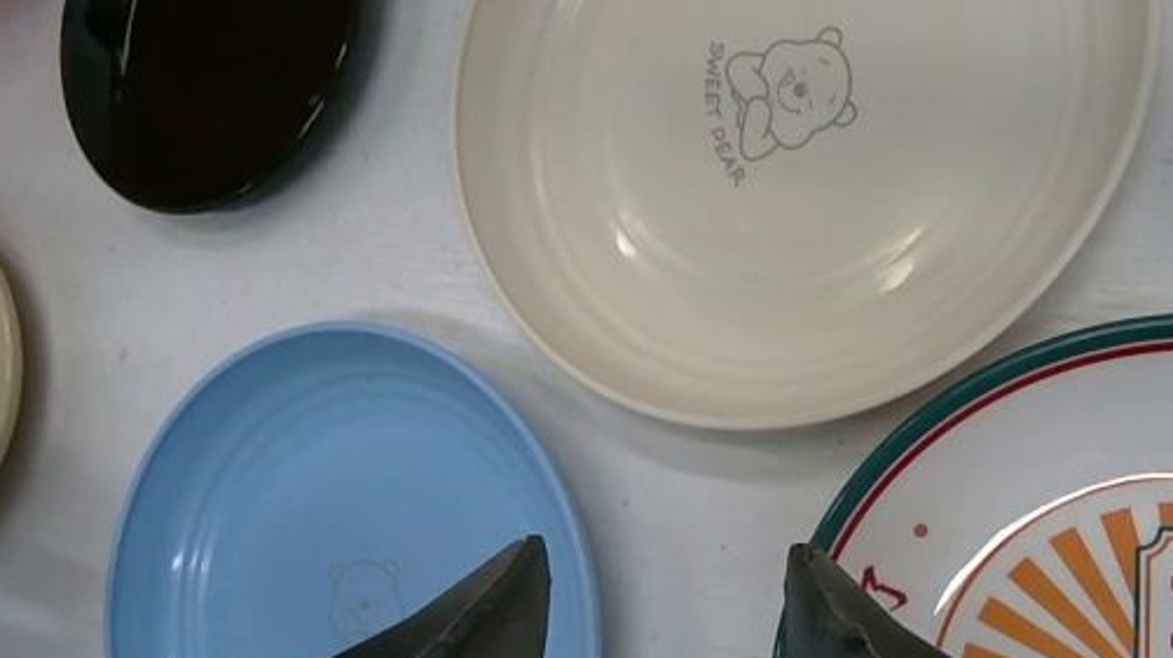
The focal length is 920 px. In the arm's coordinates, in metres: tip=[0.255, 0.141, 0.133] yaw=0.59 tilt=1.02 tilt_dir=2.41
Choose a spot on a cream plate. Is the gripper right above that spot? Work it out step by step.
Cream plate: pixel (787, 139)
Where the gripper would land: (838, 554)
Gap right in the image ~ -0.013 m
Gap up in the image ~ 0.121 m
Image right, in the arm's axes = (cos(yaw), sin(yaw)) = (cos(0.59), sin(0.59)) = (0.831, 0.556)
Image up, in the arm's axes = (-sin(yaw), cos(yaw)) = (-0.556, 0.831)
Move = gap right * image right + gap up * image up = -0.013 * (0.831, 0.556) + 0.121 * (-0.556, 0.831) = (-0.078, 0.093) m
New position = tip + move = (0.255, 0.141) + (-0.078, 0.093) = (0.177, 0.234) m
Length of the move = sqrt((-0.078)**2 + 0.093**2) = 0.121 m
Lined up (within 0.02 m)? 0.121 >= 0.02, so no
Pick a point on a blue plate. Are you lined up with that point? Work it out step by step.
Blue plate: pixel (345, 467)
Where the gripper would land: (838, 554)
Gap right in the image ~ -0.174 m
Gap up in the image ~ 0.029 m
Image right, in the arm's axes = (cos(yaw), sin(yaw)) = (cos(0.59), sin(0.59)) = (0.831, 0.556)
Image up, in the arm's axes = (-sin(yaw), cos(yaw)) = (-0.556, 0.831)
Move = gap right * image right + gap up * image up = -0.174 * (0.831, 0.556) + 0.029 * (-0.556, 0.831) = (-0.161, -0.073) m
New position = tip + move = (0.255, 0.141) + (-0.161, -0.073) = (0.094, 0.068) m
Length of the move = sqrt((-0.161)**2 + (-0.073)**2) = 0.177 m
Lined up (within 0.02 m)? 0.177 >= 0.02, so no
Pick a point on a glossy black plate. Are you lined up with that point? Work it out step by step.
Glossy black plate: pixel (211, 17)
Where the gripper would land: (838, 554)
Gap right in the image ~ -0.238 m
Gap up in the image ~ 0.202 m
Image right, in the arm's axes = (cos(yaw), sin(yaw)) = (cos(0.59), sin(0.59)) = (0.831, 0.556)
Image up, in the arm's axes = (-sin(yaw), cos(yaw)) = (-0.556, 0.831)
Move = gap right * image right + gap up * image up = -0.238 * (0.831, 0.556) + 0.202 * (-0.556, 0.831) = (-0.310, 0.036) m
New position = tip + move = (0.255, 0.141) + (-0.310, 0.036) = (-0.055, 0.177) m
Length of the move = sqrt((-0.310)**2 + 0.036**2) = 0.312 m
Lined up (within 0.02 m)? 0.312 >= 0.02, so no
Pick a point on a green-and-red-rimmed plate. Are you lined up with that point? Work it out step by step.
Green-and-red-rimmed plate: pixel (1167, 525)
Where the gripper would land: (838, 554)
Gap right in the image ~ 0.083 m
Gap up in the image ~ 0.008 m
Image right, in the arm's axes = (cos(yaw), sin(yaw)) = (cos(0.59), sin(0.59)) = (0.831, 0.556)
Image up, in the arm's axes = (-sin(yaw), cos(yaw)) = (-0.556, 0.831)
Move = gap right * image right + gap up * image up = 0.083 * (0.831, 0.556) + 0.008 * (-0.556, 0.831) = (0.065, 0.053) m
New position = tip + move = (0.255, 0.141) + (0.065, 0.053) = (0.320, 0.194) m
Length of the move = sqrt(0.065**2 + 0.053**2) = 0.084 m
Lined up (within 0.02 m)? 0.084 >= 0.02, so no
